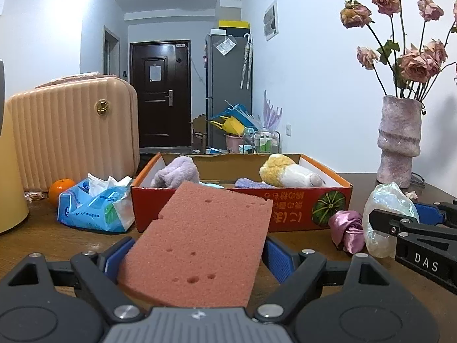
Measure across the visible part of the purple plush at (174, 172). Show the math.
True size ≈ 6.2 cm
Endpoints: (152, 179), (196, 167)
Apparent size = √((196 - 152)² + (179 - 167)²) = 46 px
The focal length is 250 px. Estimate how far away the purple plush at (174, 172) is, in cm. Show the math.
Distance from the camera = focal length · true size / apparent size = 250 · 6.2 / 46 = 33.7 cm
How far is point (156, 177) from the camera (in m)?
0.329
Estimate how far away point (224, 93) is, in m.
2.879
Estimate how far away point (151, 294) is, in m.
0.104
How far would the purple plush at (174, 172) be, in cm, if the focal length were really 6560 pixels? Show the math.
Distance from the camera = focal length · true size / apparent size = 6560 · 6.2 / 46 = 884.2 cm
